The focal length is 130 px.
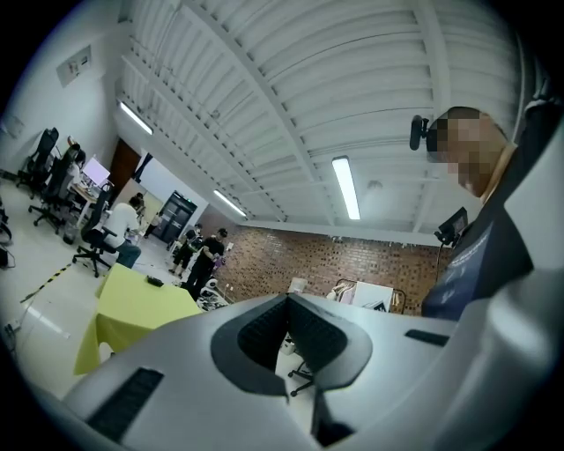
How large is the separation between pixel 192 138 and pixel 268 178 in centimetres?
198.1

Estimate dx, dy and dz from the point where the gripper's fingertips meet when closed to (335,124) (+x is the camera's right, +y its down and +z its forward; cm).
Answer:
(60.9, -130.1, 121.8)

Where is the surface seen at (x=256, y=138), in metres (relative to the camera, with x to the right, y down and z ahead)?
(-0.461, -1.442, 1.914)

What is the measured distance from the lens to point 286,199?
3.201 m

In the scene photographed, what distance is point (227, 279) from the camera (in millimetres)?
3788

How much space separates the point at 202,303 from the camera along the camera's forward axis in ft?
7.484

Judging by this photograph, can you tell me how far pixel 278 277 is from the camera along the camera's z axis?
2.982 meters

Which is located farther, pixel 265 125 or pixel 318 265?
pixel 318 265

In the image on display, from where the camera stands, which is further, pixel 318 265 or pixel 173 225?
pixel 173 225

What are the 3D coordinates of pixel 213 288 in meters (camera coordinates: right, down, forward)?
(-2.314, 2.010, 3.856)

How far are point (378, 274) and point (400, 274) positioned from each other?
15.17 inches

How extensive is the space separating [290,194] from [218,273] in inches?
140.49

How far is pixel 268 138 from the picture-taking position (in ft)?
6.072

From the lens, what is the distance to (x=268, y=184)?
2926 mm

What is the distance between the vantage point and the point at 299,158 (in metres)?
1.748

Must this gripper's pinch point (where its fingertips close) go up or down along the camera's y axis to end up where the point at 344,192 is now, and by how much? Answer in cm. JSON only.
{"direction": "up", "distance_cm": 52.5}

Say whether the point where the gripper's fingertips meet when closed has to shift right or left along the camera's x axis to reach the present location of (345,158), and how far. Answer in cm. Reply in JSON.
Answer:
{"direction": "right", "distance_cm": 63.9}

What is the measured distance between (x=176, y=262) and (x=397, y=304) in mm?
4774

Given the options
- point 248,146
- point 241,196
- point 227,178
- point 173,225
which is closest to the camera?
point 248,146

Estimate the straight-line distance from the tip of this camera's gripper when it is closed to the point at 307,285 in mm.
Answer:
2719

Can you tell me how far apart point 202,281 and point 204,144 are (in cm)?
286.8

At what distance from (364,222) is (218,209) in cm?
444.6

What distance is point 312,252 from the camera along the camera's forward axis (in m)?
2.889

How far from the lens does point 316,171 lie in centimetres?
207.2

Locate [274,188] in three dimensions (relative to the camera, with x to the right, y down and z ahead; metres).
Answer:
(-0.211, -0.819, 2.778)

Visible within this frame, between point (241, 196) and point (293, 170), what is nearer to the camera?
point (293, 170)

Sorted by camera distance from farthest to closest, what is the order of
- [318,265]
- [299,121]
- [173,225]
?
[173,225], [318,265], [299,121]
